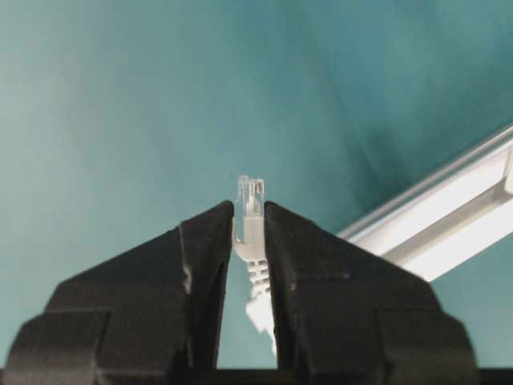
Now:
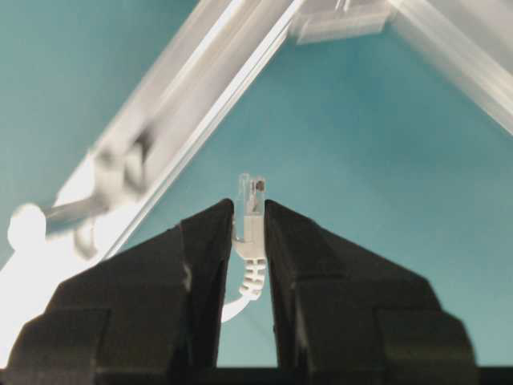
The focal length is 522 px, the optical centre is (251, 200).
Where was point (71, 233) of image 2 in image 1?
out of view
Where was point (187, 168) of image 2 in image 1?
out of view
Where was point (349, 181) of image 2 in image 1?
out of view
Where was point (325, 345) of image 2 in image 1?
on the gripper
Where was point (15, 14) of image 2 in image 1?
out of view
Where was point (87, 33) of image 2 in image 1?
out of view
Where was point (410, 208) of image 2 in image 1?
out of view
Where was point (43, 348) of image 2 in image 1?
on the gripper
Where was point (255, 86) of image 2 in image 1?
out of view
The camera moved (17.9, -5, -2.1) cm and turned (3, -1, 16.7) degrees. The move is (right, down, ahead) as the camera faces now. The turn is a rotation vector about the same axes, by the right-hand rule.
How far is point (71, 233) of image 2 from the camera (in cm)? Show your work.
In image 1: out of view, so can't triangulate
Depth ~ 21.5 cm
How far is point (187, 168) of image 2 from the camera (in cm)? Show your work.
In image 1: out of view, so can't triangulate
Depth ~ 23.7 cm
